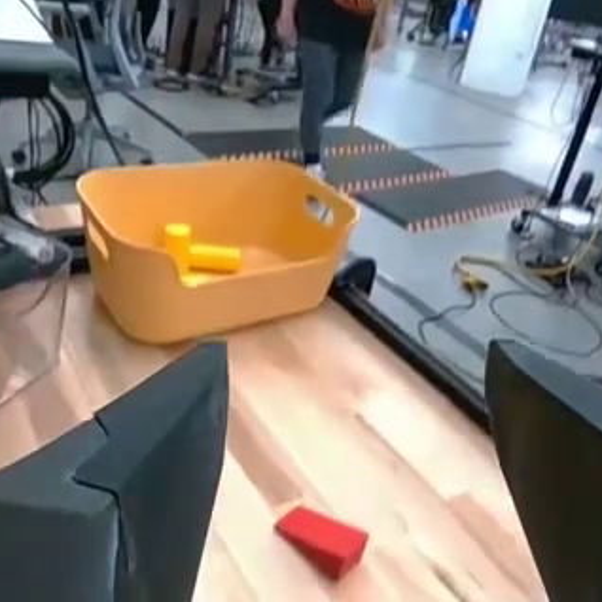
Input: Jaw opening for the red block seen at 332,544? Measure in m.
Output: 0.032m
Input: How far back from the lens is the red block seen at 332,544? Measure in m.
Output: 0.419m
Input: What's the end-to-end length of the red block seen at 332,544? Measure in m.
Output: 0.062m
